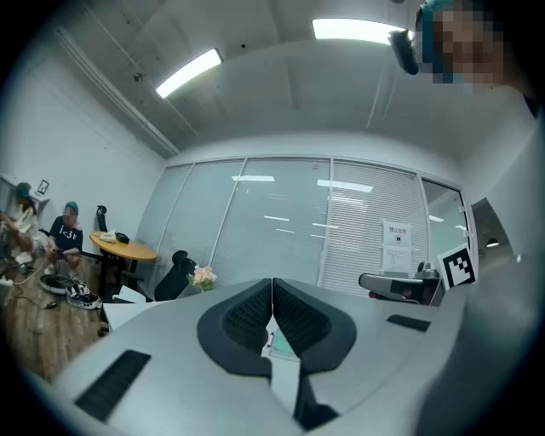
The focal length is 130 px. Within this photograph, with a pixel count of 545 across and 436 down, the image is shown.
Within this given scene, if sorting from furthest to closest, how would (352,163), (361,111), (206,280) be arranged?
(361,111), (352,163), (206,280)

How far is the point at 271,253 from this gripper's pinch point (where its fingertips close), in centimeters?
119.0

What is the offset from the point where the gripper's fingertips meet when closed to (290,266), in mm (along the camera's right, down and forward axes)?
(165, 402, 1067)

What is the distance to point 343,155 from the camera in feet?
4.764

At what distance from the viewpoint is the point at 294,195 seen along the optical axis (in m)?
1.427

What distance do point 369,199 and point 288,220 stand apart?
920 millimetres

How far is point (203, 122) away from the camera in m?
2.603

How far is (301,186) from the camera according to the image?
144.3 cm

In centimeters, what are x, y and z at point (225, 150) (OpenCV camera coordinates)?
(-82.1, -118.3, 203.2)

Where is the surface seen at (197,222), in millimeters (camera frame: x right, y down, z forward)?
(-1031, 62, 1630)

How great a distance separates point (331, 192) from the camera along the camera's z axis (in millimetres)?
1334

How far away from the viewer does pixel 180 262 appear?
3.167 ft

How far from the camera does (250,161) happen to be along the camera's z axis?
1.783m

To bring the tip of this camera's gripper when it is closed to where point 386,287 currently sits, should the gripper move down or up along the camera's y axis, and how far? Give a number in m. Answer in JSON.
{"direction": "down", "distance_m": 0.054}

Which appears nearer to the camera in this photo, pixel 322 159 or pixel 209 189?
pixel 322 159

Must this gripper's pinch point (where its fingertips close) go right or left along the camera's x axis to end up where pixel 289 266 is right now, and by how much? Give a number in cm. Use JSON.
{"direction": "right", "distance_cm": 15.8}

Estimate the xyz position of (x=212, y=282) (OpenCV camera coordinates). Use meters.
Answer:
(-0.386, 0.414, 0.742)

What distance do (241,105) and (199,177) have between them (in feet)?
5.823

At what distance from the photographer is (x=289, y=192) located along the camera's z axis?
1449 mm

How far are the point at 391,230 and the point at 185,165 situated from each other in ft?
11.376

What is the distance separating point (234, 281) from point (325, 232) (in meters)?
1.052

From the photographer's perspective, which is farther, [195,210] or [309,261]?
[195,210]

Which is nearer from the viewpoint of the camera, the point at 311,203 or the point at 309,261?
the point at 309,261

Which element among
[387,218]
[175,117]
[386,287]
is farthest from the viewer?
[175,117]

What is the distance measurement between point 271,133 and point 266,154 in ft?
1.807

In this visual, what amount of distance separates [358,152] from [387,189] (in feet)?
2.028

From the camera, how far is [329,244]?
1.163 metres
